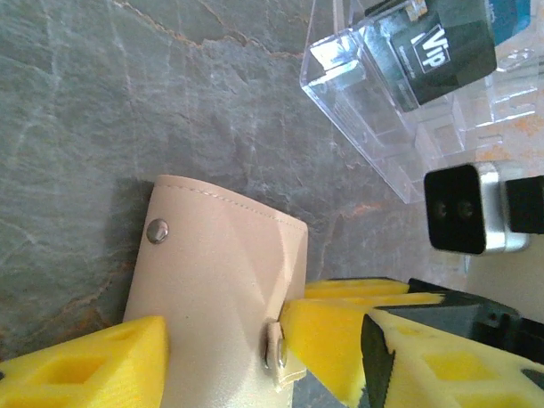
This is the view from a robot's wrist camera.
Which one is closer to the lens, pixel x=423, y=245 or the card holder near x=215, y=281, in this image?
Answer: the card holder near x=215, y=281
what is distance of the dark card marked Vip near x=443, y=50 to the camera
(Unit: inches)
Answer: 7.6 inches
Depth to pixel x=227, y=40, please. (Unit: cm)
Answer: 13.5 centimeters
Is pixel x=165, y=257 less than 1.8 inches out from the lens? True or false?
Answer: false
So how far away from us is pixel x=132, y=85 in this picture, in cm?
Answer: 10.2 centimeters
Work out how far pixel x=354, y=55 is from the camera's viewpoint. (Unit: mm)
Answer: 187 millimeters
